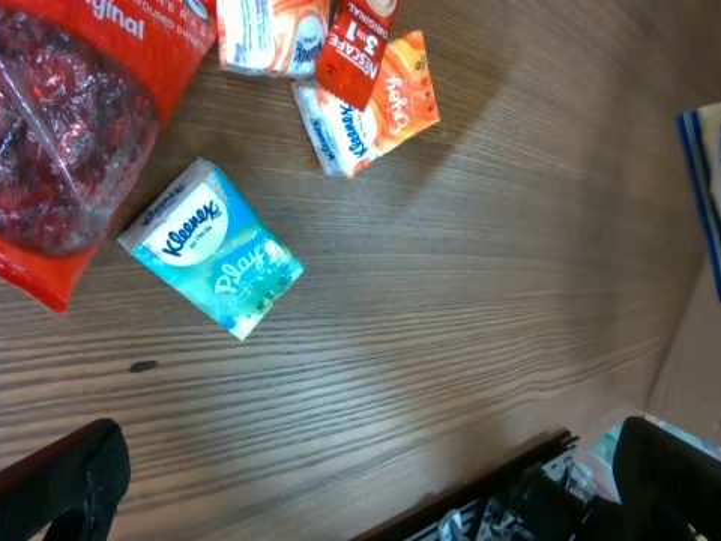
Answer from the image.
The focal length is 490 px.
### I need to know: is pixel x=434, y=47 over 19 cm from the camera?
Yes.

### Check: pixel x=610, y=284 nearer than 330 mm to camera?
No.

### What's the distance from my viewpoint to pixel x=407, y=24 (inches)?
11 in.

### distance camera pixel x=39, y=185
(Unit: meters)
0.16 m.

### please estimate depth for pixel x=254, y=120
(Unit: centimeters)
24 cm.

